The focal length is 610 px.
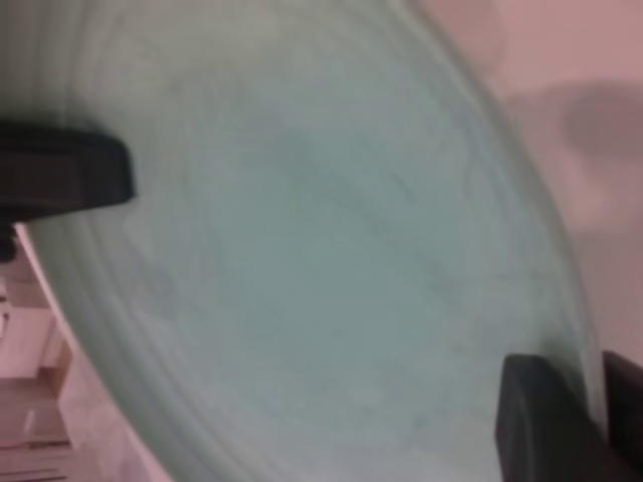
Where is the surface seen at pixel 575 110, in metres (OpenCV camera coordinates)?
(0.102, -0.053, 0.243)

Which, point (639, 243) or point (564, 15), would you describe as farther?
point (564, 15)

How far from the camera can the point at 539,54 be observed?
258mm

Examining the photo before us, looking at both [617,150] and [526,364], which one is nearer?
[526,364]

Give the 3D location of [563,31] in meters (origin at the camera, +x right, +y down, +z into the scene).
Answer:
(0.101, -0.088, 0.251)

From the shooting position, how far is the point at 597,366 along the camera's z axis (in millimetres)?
119

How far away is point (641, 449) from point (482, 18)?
228 millimetres

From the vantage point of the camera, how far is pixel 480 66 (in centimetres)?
28.1

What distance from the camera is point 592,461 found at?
0.284ft

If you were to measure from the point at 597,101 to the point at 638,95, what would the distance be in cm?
1.5

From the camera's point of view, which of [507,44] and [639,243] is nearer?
[639,243]

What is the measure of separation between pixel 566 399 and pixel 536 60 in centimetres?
19.4

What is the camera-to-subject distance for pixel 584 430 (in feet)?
0.312

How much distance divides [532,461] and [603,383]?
36mm

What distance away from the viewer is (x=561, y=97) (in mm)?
248

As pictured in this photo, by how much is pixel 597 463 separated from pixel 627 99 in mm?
181

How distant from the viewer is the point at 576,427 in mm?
96

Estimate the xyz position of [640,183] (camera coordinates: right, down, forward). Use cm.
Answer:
(11.6, -2.2, 22.0)

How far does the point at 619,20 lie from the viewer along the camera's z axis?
23.3 cm

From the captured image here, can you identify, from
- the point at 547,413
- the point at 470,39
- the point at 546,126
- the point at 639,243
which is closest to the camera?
the point at 547,413

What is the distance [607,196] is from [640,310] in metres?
0.044

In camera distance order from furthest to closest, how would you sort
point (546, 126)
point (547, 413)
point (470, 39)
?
point (470, 39) > point (546, 126) > point (547, 413)

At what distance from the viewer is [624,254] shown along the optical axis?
0.221 metres
